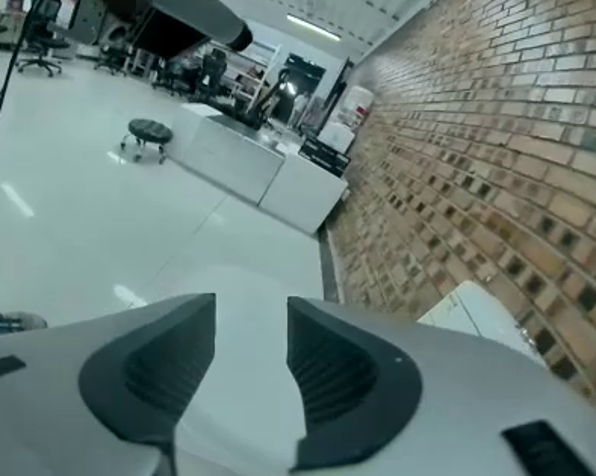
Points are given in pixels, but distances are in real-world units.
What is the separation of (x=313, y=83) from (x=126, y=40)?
553.9 centimetres

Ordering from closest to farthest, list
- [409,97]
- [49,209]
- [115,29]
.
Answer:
1. [115,29]
2. [49,209]
3. [409,97]

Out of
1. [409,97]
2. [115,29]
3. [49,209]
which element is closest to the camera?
[115,29]

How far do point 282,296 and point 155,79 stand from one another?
477.7cm

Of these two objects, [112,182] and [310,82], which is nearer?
[112,182]

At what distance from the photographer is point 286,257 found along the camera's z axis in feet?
4.750

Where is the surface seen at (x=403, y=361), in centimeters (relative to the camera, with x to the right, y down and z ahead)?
(3.7, 4.3, 7.7)

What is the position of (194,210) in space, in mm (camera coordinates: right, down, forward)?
(-613, -147, 1259)

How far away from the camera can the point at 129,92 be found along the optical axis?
221.7cm

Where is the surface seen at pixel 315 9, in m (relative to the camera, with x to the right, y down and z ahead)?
(0.587, -4.248, 3.049)

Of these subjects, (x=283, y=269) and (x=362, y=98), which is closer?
(x=283, y=269)

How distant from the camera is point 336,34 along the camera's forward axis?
352.3 centimetres

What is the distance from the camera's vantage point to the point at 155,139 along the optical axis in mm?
1205

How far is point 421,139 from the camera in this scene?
1117 mm

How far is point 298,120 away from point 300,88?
81.2 cm

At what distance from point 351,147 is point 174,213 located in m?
1.848

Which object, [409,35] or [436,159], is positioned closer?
[436,159]

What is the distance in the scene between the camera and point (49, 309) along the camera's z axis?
0.447m

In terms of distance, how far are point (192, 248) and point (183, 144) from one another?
0.938m

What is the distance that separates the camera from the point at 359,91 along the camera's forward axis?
2044mm

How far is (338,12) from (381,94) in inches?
108.02

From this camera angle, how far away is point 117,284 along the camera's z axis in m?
0.671

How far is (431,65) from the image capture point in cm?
120.4
